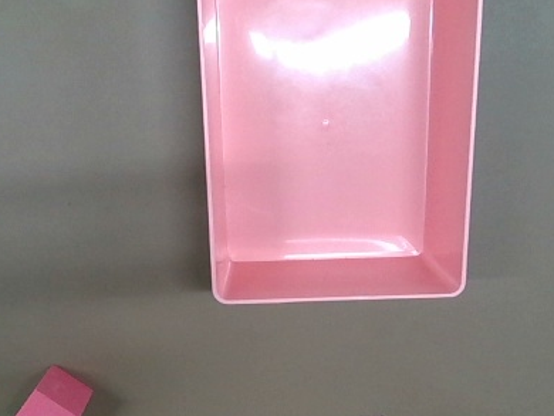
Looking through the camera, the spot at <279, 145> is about 0.592 m away.
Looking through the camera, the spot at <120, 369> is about 0.644 m away.
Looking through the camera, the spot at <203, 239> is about 0.612 m away.
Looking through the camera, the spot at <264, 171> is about 0.599 m away.
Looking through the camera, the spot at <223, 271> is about 0.564 m away.
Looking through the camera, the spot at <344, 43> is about 0.570 m away.
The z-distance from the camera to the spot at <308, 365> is 0.653 m.
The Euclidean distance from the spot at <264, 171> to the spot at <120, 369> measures 0.297 m.
